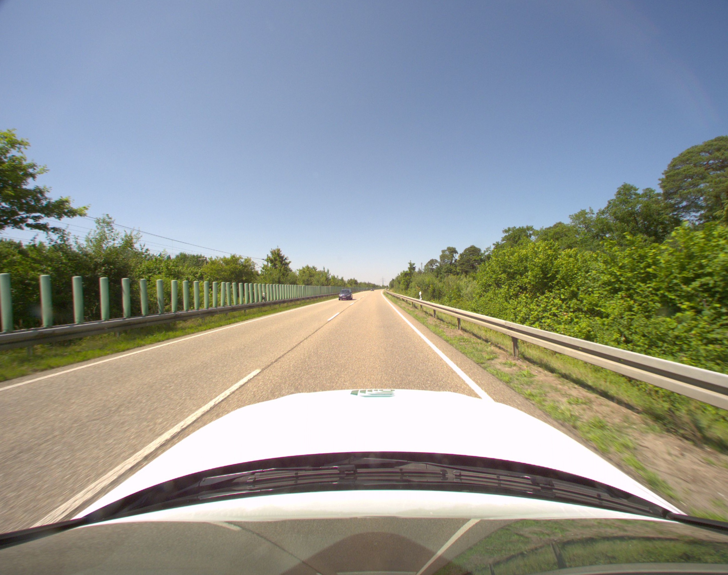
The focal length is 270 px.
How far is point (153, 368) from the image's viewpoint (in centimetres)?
536

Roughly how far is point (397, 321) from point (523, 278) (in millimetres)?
5406

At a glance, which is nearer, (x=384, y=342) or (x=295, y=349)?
(x=295, y=349)

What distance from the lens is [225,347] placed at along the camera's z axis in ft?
23.8

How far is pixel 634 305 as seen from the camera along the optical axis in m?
7.03

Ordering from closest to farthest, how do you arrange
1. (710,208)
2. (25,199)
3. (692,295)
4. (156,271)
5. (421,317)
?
1. (692,295)
2. (25,199)
3. (421,317)
4. (156,271)
5. (710,208)

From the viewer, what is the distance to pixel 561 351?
14.3 ft

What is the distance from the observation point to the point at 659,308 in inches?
245

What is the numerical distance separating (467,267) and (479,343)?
7552 cm

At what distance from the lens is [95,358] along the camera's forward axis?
6.29m

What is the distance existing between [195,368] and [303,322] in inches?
285

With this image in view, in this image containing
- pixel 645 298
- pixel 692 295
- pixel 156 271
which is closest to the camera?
pixel 692 295

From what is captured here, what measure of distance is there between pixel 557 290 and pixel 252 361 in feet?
33.0

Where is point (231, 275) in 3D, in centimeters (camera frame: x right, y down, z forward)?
(-1170, -87, 2322)

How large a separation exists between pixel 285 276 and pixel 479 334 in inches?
1183

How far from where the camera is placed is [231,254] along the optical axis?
2395cm

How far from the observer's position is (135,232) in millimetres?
11983

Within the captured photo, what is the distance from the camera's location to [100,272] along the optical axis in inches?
449

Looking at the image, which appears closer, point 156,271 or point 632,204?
point 156,271

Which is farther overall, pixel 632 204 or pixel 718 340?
pixel 632 204

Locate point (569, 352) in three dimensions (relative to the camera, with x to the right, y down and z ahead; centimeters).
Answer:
(310, 101, 422)

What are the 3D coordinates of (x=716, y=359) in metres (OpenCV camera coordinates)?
(5.85, 1.23, 4.58)

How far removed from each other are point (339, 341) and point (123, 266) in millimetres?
10275
